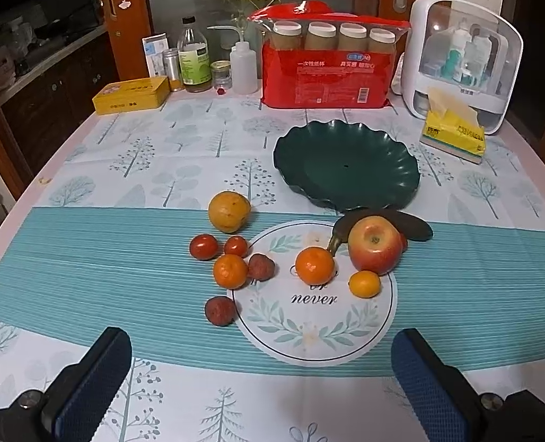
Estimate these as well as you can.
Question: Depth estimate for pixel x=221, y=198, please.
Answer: About 41.4 cm

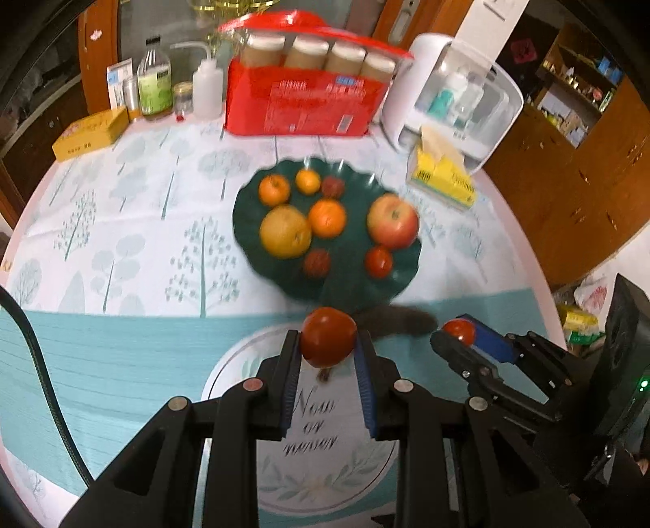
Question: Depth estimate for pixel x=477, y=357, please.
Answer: About 12.9 cm

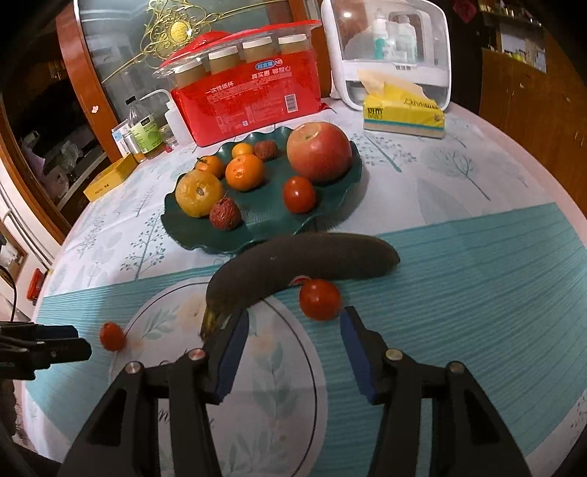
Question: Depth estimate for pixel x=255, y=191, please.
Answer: About 24.4 cm

